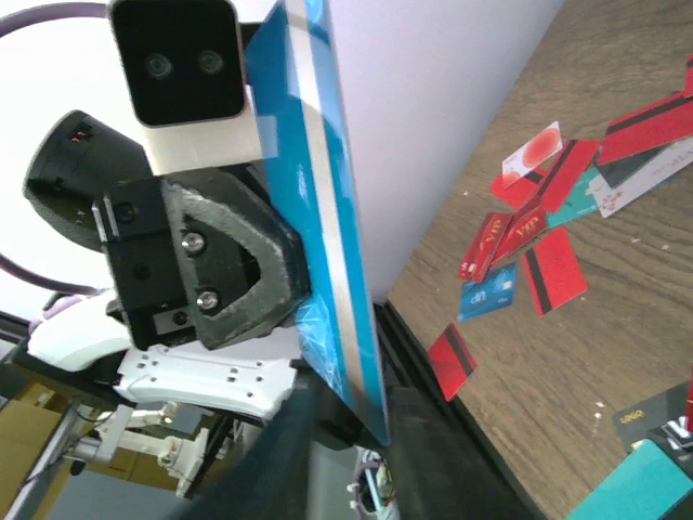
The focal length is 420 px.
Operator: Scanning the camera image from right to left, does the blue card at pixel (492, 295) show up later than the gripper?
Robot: no
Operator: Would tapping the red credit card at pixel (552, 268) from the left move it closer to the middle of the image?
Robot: no
